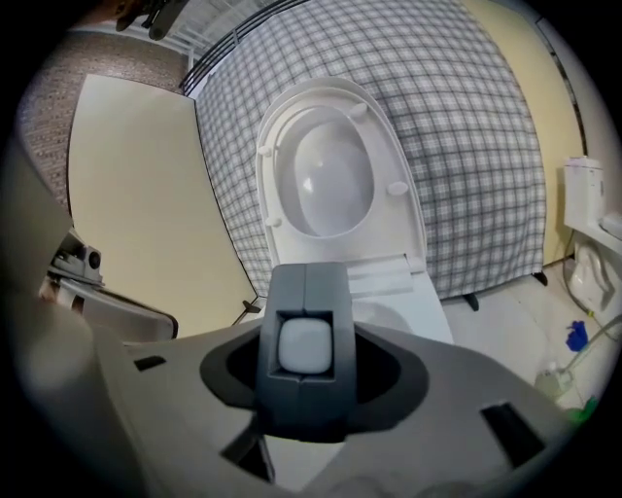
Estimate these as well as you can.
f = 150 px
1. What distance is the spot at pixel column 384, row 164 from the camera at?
0.253 meters
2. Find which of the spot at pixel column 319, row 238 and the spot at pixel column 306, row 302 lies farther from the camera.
The spot at pixel column 319, row 238
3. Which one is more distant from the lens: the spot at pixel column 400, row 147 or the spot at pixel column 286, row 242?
The spot at pixel column 286, row 242
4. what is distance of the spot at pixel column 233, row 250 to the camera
1.020 meters
